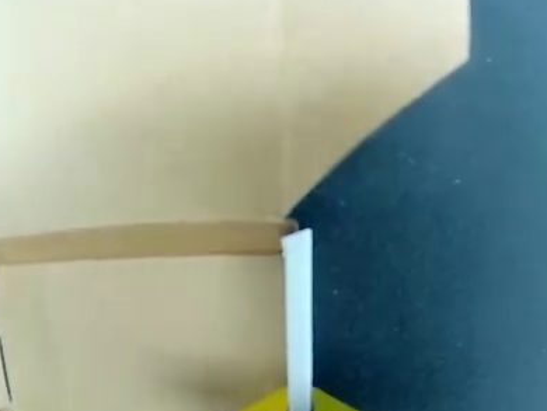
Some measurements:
**Question:** How far is point 434,153 from where the picture was taken?
Options: 0.05 m | 0.11 m | 0.02 m
**Answer:** 0.11 m

**Question:** From this vantage point, how far off is point 139,281?
Options: 0.34 m | 0.19 m | 0.11 m | 0.58 m
**Answer:** 0.11 m

**Question:** Point 284,300 is how far from the camera?
Options: 0.15 m | 0.10 m
**Answer:** 0.10 m

**Question:** Point 101,167 is how far from the camera?
Options: 0.06 m | 0.12 m
**Answer:** 0.12 m

